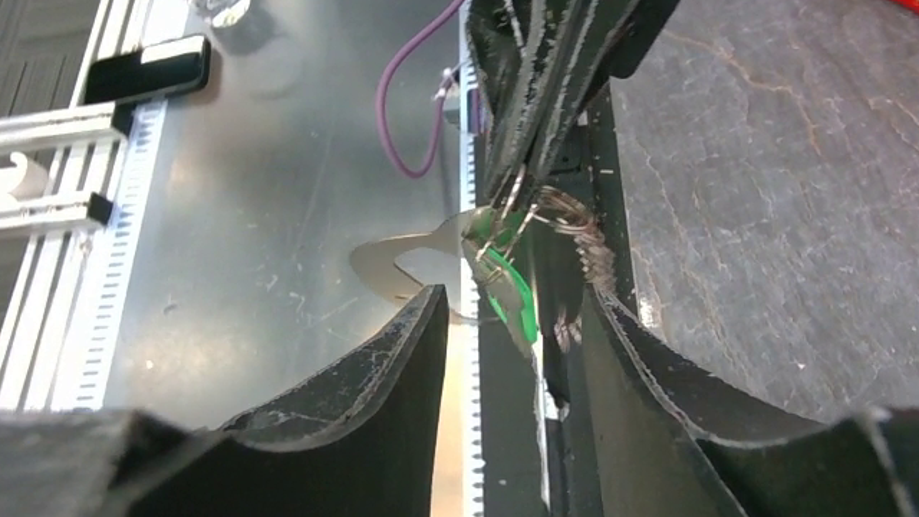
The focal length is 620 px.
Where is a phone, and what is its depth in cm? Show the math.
Location: (162, 71)
Edges: (85, 90), (209, 59)
Apparent size = √((209 − 85)² + (90 − 59)²) = 128 px
Real size ≈ 15.2 cm
Depth = focal length × real size / apparent size = 620 × 15.2 / 128 = 73.6 cm
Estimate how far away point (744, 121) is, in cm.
59.1
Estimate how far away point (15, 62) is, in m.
1.923
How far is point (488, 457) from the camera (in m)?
0.496
